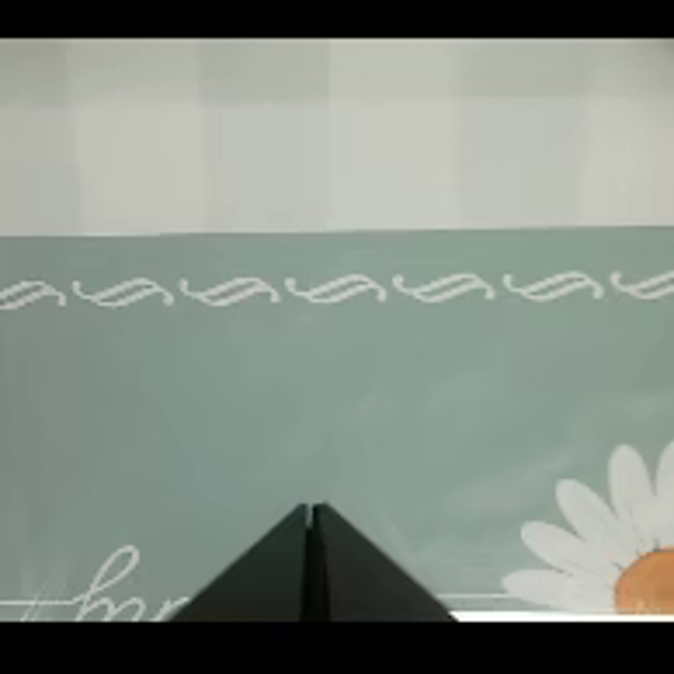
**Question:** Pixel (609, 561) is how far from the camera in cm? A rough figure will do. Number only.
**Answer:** 30

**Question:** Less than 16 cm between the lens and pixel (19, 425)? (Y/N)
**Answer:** N

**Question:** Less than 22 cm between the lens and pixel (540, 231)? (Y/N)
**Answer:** N

